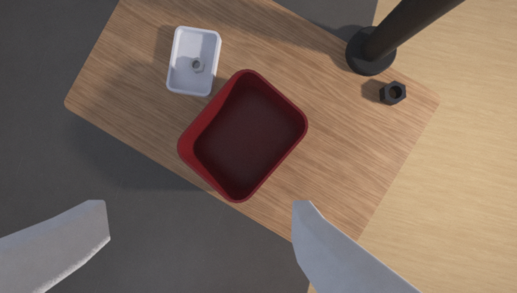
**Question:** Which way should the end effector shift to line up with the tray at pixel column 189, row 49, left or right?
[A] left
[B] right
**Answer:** [A]

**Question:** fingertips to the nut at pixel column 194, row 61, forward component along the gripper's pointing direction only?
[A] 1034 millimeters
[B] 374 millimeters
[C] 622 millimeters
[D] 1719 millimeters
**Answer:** [B]

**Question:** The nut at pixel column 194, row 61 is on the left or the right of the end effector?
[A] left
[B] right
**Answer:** [A]

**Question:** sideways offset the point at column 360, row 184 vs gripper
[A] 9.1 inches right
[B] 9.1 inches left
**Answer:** [A]

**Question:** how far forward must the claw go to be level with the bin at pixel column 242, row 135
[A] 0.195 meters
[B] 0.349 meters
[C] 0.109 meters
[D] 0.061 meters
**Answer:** [B]

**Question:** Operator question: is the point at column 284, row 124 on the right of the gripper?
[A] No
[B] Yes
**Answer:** [B]

